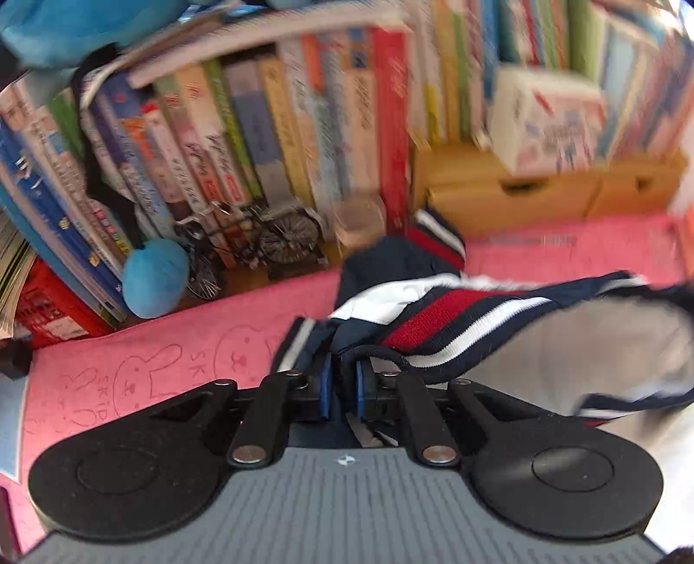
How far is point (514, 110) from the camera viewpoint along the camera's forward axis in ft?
0.741

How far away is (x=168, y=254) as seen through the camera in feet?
0.847

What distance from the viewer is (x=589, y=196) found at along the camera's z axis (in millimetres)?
296

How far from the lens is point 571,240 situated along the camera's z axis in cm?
33.2

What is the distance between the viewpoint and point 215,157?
0.233m

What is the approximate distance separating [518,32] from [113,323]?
1.710ft

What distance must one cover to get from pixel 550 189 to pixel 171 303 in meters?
0.396

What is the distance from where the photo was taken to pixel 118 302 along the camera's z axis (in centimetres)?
27.5

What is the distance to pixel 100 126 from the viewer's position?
165 mm

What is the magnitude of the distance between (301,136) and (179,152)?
0.101 meters

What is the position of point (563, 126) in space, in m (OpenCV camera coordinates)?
(0.198, -0.140, 0.223)

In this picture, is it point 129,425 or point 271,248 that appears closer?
point 129,425

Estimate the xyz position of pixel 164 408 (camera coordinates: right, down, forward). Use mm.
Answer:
(-50, 36, 72)

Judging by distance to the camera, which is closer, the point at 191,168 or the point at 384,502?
the point at 384,502

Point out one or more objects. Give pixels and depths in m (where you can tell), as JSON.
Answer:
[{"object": "jacket", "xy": [456, 313]}, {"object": "toy bicycle", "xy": [269, 234], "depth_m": 0.302}, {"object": "pink bunny-print cloth", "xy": [174, 360], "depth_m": 0.281}, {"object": "blue ball", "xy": [154, 278], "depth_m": 0.243}]

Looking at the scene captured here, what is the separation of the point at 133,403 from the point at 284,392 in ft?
0.903

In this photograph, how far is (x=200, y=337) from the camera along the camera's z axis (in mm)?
295

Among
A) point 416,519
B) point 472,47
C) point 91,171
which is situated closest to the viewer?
point 416,519
